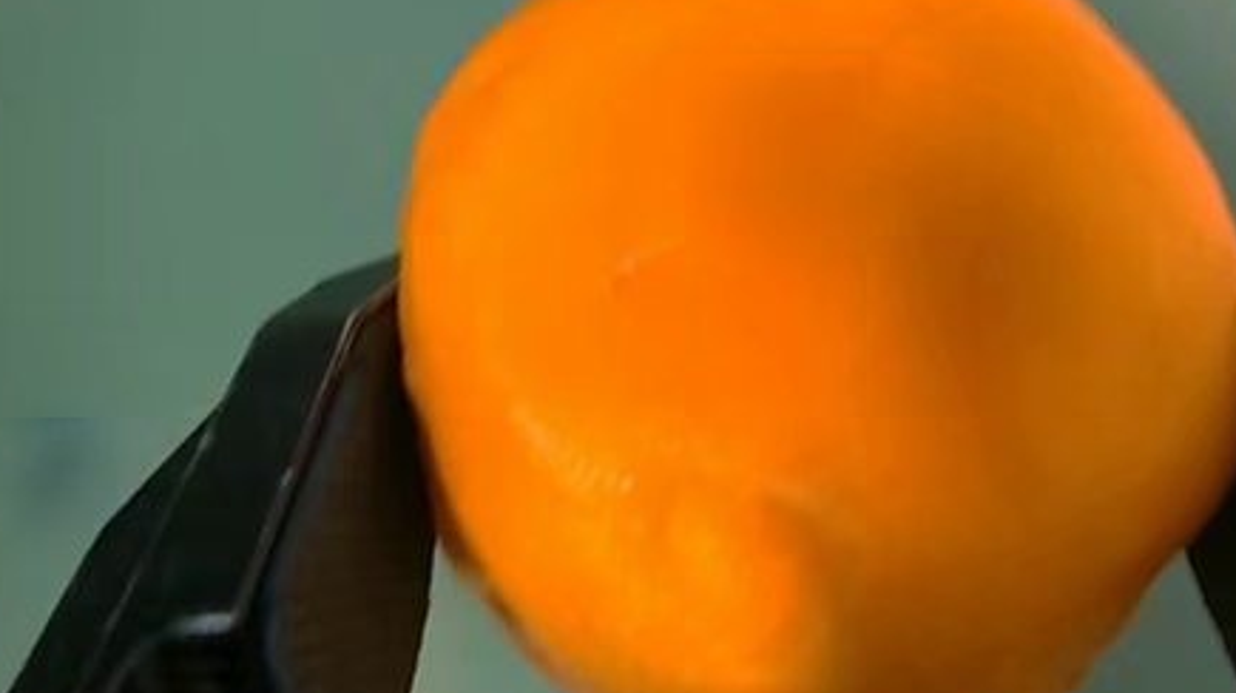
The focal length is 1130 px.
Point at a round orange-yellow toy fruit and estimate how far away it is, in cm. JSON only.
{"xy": [825, 333], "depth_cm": 6.6}
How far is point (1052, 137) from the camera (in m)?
0.071
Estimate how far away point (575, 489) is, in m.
0.065
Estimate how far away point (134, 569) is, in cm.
6.0
